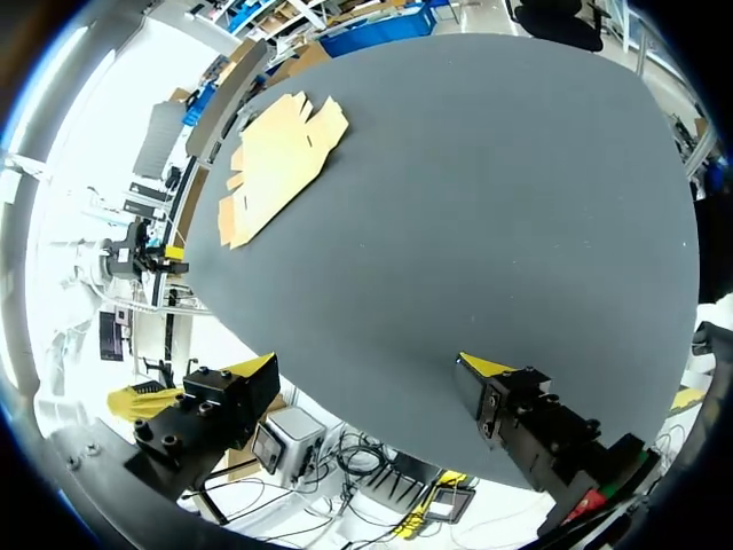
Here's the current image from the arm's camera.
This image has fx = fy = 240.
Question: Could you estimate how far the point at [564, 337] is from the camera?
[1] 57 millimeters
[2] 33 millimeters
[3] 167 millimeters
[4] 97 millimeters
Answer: 3

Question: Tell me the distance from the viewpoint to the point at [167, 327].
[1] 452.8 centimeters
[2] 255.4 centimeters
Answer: 2

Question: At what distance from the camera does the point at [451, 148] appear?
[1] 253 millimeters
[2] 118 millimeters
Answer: 1

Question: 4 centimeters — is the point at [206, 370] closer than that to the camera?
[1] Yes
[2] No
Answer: 2

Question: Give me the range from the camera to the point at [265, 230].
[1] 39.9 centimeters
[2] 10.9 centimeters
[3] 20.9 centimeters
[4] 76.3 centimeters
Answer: 1

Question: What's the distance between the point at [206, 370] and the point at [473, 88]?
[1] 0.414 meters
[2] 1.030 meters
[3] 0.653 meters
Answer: 1

